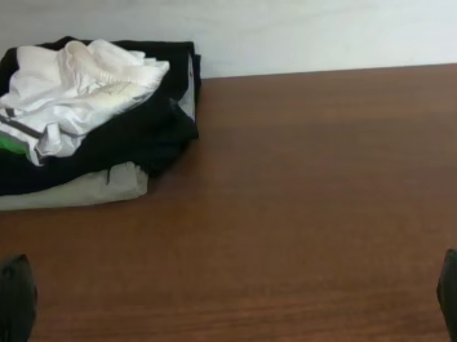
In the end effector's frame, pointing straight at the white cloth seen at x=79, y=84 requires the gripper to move down.
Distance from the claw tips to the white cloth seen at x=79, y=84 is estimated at 41.9 cm.
